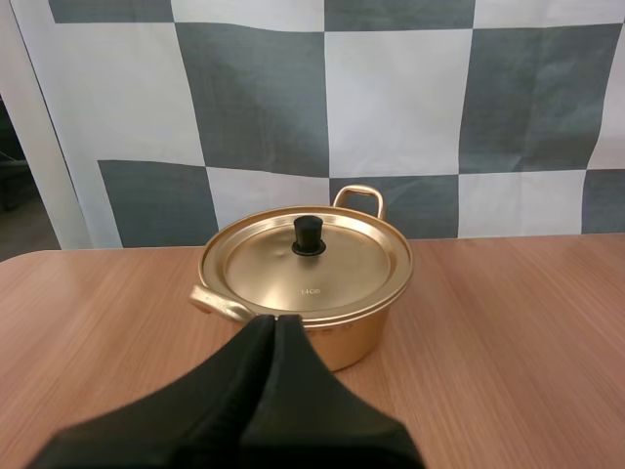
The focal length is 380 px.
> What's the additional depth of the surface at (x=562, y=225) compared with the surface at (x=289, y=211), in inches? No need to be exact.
The surface at (x=562, y=225) is 4 inches farther back.
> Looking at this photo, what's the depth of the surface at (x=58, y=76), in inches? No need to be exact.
18 inches or so.
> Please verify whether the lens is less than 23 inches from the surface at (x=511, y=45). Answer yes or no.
yes
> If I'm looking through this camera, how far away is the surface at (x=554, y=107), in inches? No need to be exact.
I'd estimate 17 inches.
